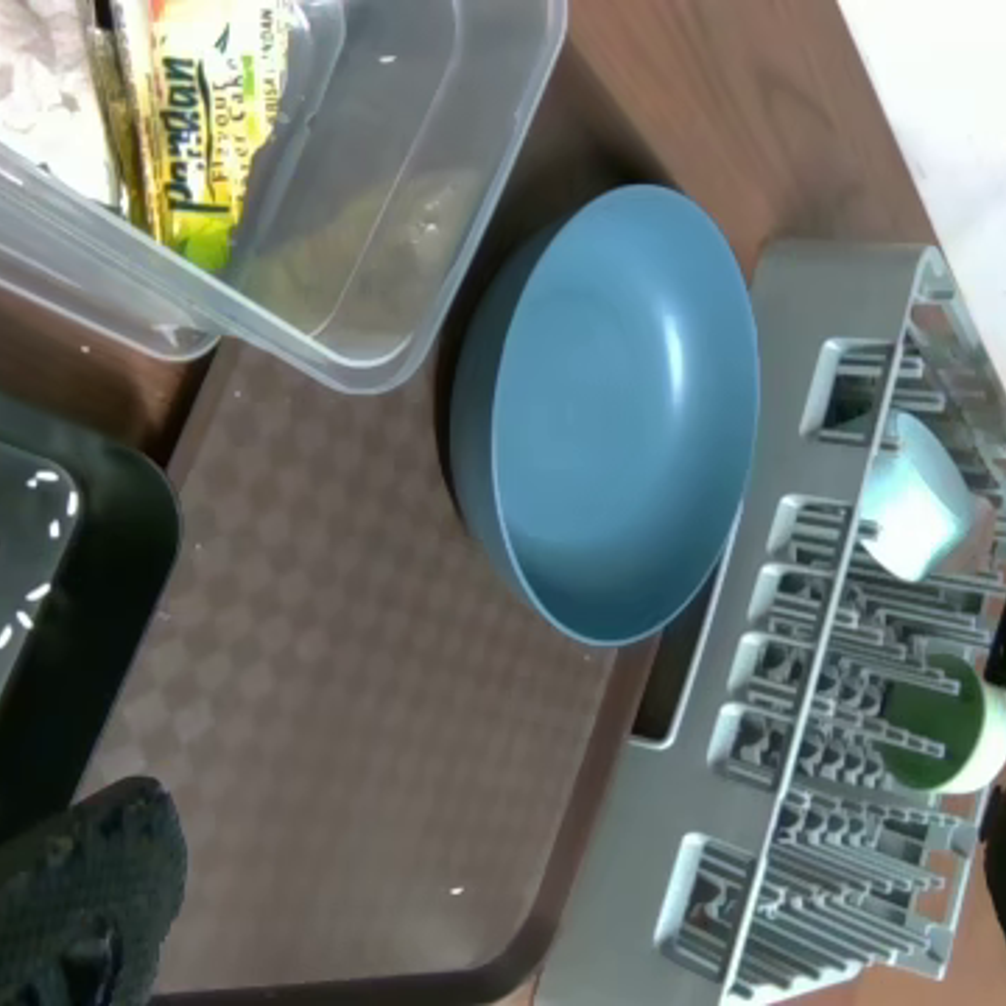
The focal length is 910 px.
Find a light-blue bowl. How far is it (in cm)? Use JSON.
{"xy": [607, 375], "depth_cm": 44.8}
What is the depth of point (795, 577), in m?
0.490
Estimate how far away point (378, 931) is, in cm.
38.7
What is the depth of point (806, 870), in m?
0.677
